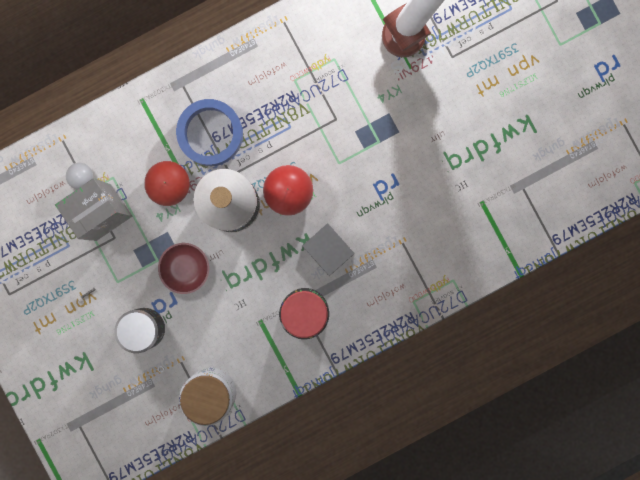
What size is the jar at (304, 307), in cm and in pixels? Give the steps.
Actual size ≈ 7.5 cm
Endpoints: (304, 288), (304, 338)
Size in the image = 338 - 288 = 50 px
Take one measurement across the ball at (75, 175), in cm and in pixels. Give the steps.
Actual size ≈ 4.1 cm
Endpoints: (67, 182), (88, 167)
Size in the image = sqrt((88 - 67)^2 + (182 - 167)^2) = 26 px
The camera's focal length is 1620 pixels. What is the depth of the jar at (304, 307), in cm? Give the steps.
Distance from the camera = focal length * actual size / size in the image = 1620 * 7.5 / 50 = 243.0 cm
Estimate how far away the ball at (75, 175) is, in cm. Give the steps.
Distance from the camera = focal length * actual size / size in the image = 1620 * 4.1 / 26 = 255.5 cm
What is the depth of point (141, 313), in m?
2.44
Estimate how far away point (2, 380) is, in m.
2.56
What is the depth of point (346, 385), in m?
3.38
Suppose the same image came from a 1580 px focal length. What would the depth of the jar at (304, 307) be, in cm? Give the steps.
Distance from the camera = focal length * actual size / size in the image = 1580 * 7.5 / 50 = 237.0 cm
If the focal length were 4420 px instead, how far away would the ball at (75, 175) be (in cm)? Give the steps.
Distance from the camera = focal length * actual size / size in the image = 4420 * 4.1 / 26 = 697.0 cm
